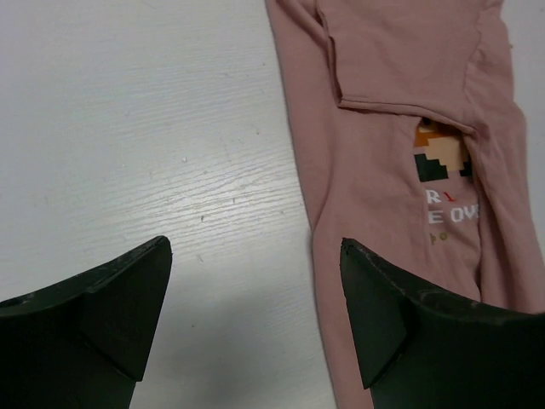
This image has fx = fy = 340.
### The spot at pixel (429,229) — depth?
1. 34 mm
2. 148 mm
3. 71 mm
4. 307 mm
4.

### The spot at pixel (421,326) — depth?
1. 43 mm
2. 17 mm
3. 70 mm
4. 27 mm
3.

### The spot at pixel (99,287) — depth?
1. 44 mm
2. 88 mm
2.

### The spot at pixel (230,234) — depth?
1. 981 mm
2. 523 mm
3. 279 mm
3.

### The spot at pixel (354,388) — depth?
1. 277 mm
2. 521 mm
1.

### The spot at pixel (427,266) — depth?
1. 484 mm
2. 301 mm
2.

